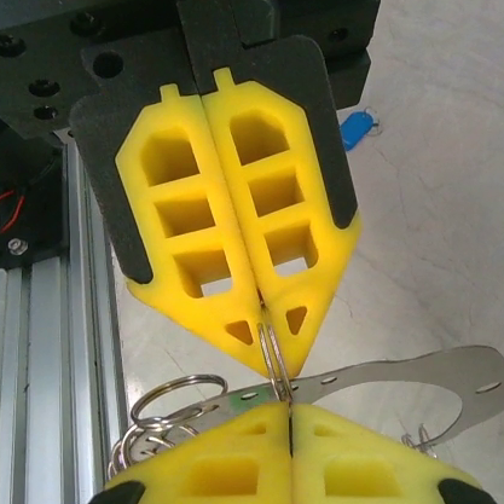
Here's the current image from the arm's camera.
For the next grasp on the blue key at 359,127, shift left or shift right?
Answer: Right.
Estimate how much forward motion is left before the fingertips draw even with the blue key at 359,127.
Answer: Roughly 34.2cm.
